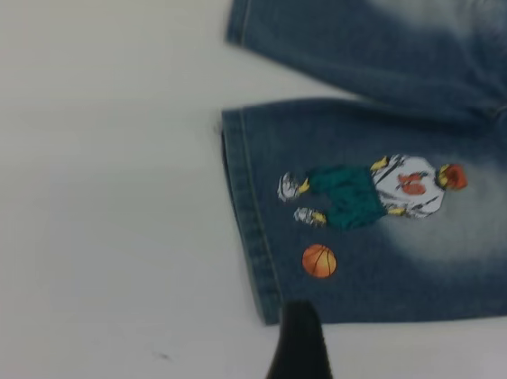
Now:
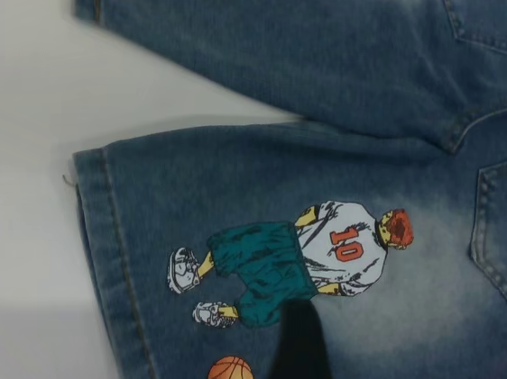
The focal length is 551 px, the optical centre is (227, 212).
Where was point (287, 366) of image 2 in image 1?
on the gripper
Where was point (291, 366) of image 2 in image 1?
on the gripper
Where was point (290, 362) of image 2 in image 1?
on the gripper
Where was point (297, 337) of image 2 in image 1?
on the gripper
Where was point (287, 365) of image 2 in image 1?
on the gripper
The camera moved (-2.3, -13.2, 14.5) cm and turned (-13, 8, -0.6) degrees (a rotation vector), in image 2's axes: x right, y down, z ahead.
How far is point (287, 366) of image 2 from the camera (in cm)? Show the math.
In image 1: it moves with the camera, so can't triangulate
Depth by eye ≈ 9.7 cm
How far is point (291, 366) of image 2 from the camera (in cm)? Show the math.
In image 1: it moves with the camera, so can't triangulate
Depth by eye ≈ 9.7 cm
